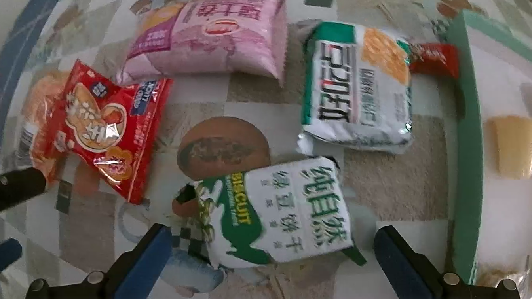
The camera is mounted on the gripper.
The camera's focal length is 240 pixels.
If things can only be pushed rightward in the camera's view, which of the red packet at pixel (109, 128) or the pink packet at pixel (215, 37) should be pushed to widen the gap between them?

the pink packet

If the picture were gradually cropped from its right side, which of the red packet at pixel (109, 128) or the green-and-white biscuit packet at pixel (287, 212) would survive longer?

the red packet

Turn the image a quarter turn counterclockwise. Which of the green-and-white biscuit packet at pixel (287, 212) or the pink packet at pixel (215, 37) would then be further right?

the green-and-white biscuit packet

